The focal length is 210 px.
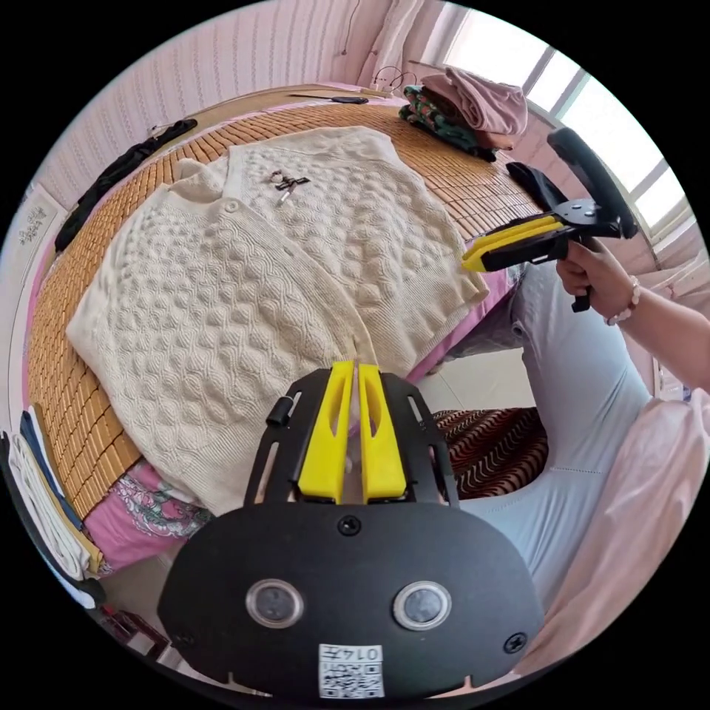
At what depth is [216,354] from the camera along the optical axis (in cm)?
18.2

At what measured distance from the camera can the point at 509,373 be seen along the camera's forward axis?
1018mm

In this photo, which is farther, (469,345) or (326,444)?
(469,345)

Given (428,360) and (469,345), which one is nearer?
(428,360)

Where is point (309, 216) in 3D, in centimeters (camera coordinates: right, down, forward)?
(-6.6, -19.5, 23.6)

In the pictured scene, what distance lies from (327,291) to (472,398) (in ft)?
3.15

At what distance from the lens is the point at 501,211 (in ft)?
1.13

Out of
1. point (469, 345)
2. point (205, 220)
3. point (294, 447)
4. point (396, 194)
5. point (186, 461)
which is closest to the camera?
point (294, 447)

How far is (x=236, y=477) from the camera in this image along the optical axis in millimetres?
165

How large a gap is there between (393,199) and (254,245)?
8.79 inches

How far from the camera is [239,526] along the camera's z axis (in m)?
0.04

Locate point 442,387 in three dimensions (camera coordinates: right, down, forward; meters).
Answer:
(0.381, 0.118, 0.900)

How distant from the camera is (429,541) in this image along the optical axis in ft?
0.14

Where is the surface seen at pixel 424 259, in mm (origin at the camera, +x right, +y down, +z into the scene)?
(87, -137, 252)

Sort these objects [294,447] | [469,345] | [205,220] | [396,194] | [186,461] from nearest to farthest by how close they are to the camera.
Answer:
[294,447] < [186,461] < [205,220] < [396,194] < [469,345]

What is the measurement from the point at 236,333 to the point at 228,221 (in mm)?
172

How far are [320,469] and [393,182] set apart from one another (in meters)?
0.42

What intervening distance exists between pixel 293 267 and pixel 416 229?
184 millimetres

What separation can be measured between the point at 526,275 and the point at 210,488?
620 millimetres

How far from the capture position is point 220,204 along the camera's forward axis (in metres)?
0.22

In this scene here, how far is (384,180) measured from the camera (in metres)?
0.28

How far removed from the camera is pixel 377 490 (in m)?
0.06

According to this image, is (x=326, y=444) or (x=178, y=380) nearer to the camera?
(x=326, y=444)
